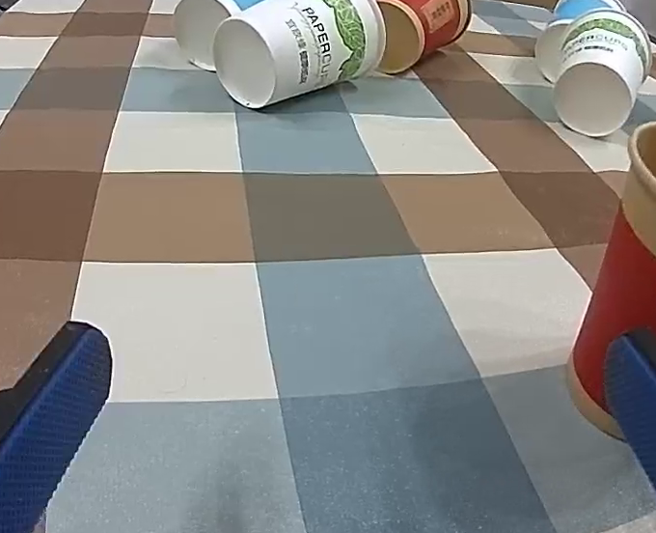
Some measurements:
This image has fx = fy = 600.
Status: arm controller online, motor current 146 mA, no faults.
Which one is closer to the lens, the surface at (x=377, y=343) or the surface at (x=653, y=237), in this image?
surface at (x=653, y=237)

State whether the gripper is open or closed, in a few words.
It is open.

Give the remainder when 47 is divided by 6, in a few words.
The remainder is 5.

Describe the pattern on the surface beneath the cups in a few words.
Brown, blue-grey and white checks

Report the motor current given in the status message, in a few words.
146 mA

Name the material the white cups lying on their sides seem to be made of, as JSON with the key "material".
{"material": "paper"}

